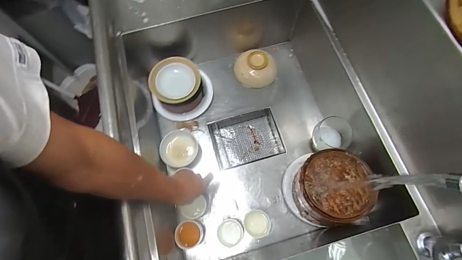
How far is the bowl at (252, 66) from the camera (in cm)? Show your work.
Endpoints: (233, 68), (277, 68)
Physical size ≈ 14.2 cm
Size in pixels = 277 − 233 = 44 px
Focal length ≈ 240 px
Distance from the camera = focal length × physical size / size in pixels = 240 × 14.2 / 44 = 77.5 cm
